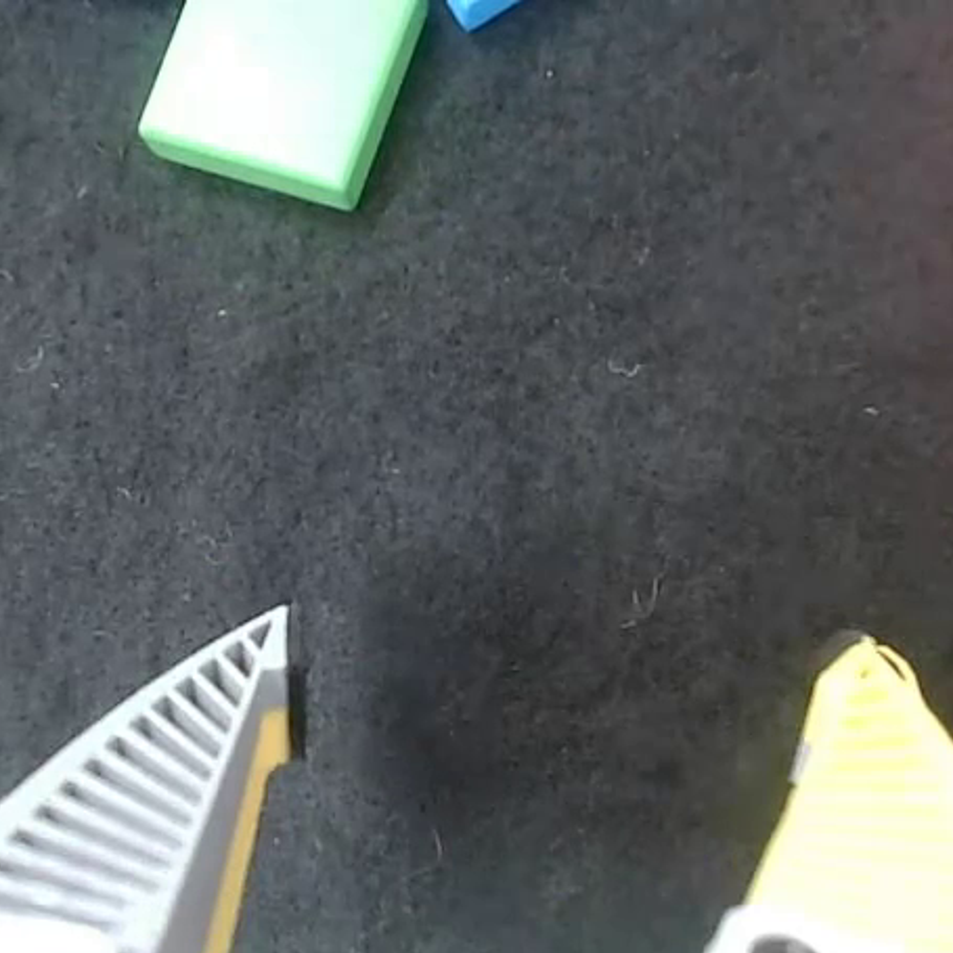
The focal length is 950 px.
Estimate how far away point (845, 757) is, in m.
0.095
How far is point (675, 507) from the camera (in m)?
0.132
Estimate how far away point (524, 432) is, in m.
0.138
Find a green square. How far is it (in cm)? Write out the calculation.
Location: (273, 95)
Opposite edges: (171, 44), (390, 107)
Span in pixels = sqrt((390 - 171)**2 + (107 - 44)**2) = 228 px
Physical span ~ 3.5 cm
Depth = focal length * physical span / span in pixels = 950 * 3.5 / 228 = 14.6 cm
